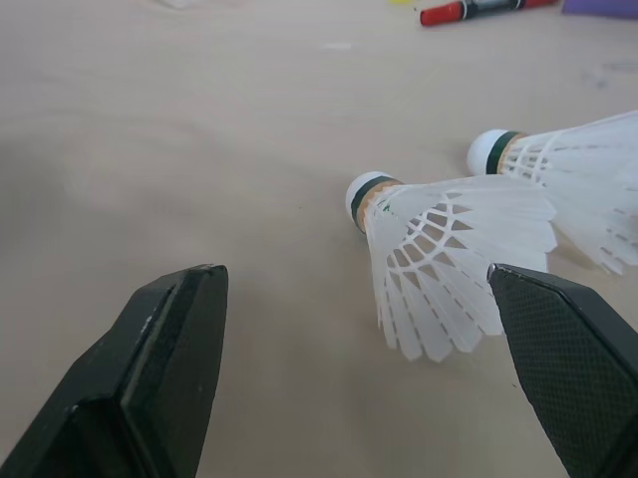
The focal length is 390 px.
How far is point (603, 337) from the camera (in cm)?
6.3
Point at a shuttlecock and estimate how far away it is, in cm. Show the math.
Position in the image: (437, 234)
Edge pixels: (446, 355), (452, 181)
Span in pixels = sqrt((452 - 446)**2 + (355 - 181)**2) = 174 px
Real span ~ 6.5 cm
Distance = focal length * real span / span in pixels = 390 * 6.5 / 174 = 14.6 cm
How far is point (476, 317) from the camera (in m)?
0.130
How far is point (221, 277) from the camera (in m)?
0.094
